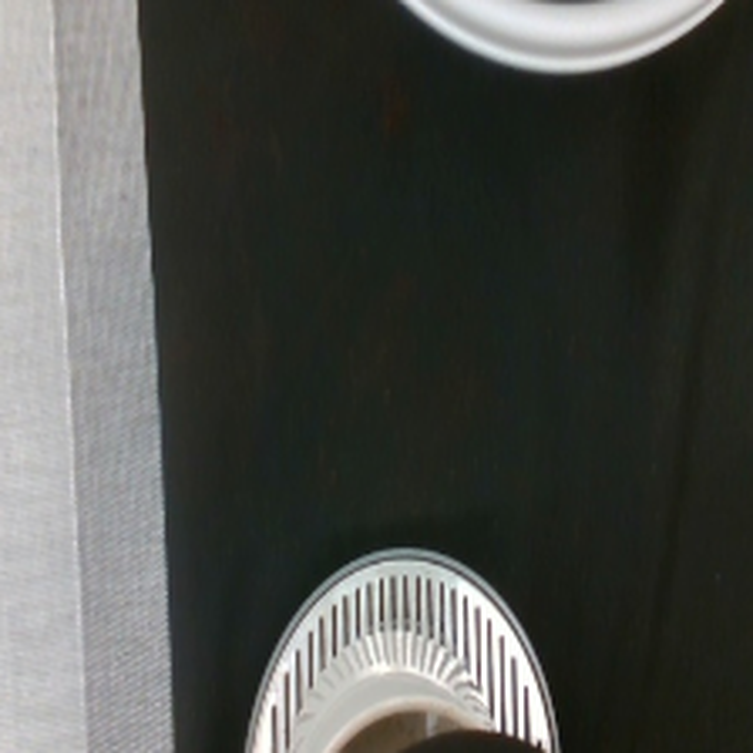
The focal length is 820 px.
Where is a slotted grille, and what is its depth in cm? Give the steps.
Location: (415, 613)
Edge pixels: (277, 652), (532, 652)
Size in pixels = 532 - 277 = 255 px
Actual size ~ 12.2 cm
Depth = focal length * actual size / size in pixels = 820 * 12.2 / 255 = 39.2 cm
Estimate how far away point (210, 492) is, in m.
0.410
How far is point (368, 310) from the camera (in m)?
0.419
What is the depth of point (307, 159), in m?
0.418
